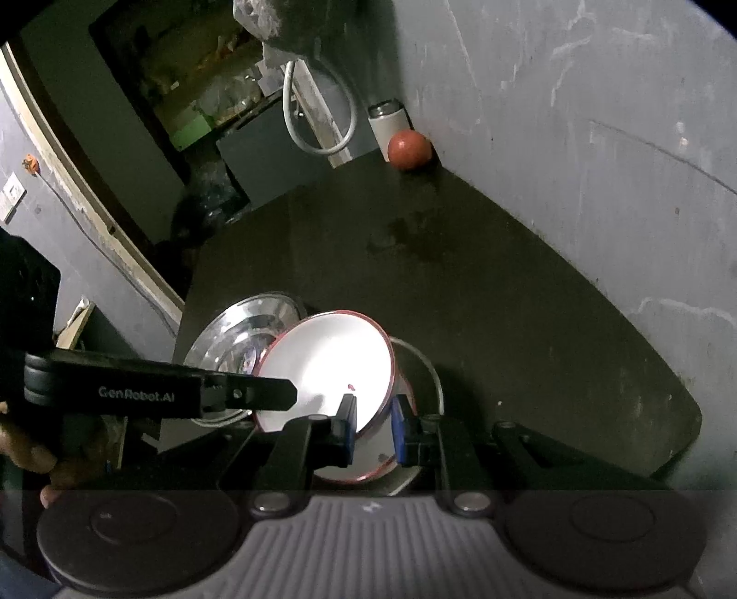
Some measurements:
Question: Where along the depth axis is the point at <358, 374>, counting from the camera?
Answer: About 18.8 cm.

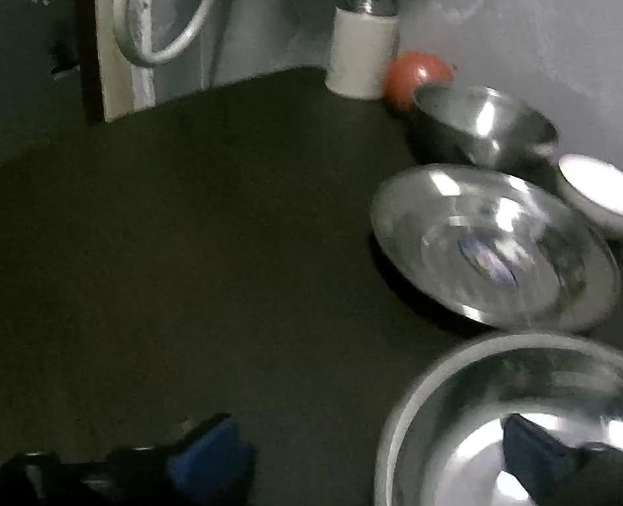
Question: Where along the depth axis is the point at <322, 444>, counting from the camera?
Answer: About 19.3 cm.

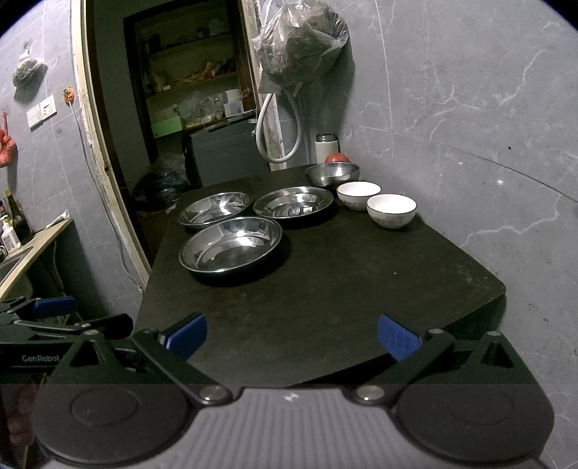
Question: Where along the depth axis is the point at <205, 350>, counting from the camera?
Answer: About 26.8 cm.

